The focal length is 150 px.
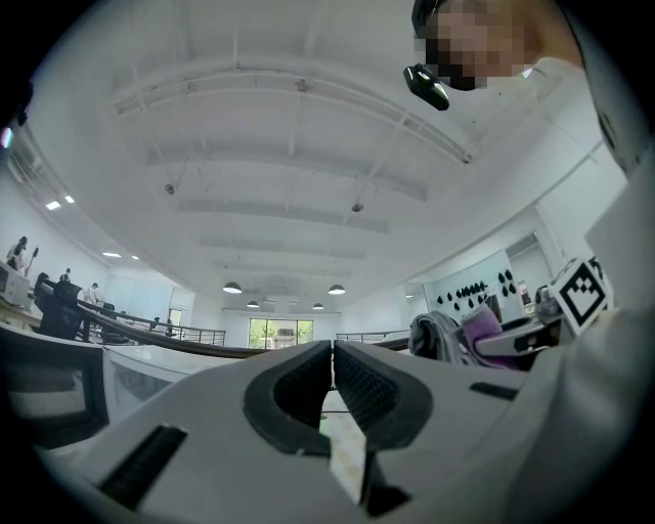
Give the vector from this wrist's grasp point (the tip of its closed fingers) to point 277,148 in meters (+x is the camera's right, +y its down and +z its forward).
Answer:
(-0.836, -1.858, 1.951)

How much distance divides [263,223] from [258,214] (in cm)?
37.8

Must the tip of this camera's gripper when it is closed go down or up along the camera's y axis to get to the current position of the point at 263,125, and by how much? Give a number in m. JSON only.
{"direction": "up", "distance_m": 2.018}

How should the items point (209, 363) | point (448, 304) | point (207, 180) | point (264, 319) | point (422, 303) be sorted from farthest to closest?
point (264, 319)
point (422, 303)
point (448, 304)
point (207, 180)
point (209, 363)

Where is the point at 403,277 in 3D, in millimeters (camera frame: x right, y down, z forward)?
(1934, 421, 3786)

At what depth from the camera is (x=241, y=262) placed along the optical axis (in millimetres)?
4798

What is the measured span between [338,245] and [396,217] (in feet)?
5.99

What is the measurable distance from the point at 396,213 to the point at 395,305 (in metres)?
2.51

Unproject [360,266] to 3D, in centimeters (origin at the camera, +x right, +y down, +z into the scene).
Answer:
(113.2, 17.5, 554.6)

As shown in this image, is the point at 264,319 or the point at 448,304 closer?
the point at 448,304

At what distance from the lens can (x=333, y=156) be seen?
2.24 meters

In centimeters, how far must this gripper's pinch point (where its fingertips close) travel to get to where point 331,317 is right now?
716.0

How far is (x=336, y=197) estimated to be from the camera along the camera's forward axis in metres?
3.07

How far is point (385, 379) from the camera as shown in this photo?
0.06m

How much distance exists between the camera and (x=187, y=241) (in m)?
3.62

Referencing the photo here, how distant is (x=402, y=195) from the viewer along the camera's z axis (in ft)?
9.84

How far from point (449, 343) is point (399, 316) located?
377.9 cm

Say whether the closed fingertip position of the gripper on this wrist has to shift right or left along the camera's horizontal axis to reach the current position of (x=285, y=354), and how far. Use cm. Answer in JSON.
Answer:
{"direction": "left", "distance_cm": 3.4}

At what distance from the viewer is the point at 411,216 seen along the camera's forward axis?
3550mm

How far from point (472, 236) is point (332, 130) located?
2.96 m

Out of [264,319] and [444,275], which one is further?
[264,319]

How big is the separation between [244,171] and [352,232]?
114.51 inches

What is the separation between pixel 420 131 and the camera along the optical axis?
1588mm

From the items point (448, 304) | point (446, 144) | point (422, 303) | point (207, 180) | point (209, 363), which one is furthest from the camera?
point (422, 303)

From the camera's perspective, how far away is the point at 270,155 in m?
2.14

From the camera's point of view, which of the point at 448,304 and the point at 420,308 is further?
the point at 420,308

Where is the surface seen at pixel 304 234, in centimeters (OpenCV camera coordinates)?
(-68.4, -73.0, 407.9)
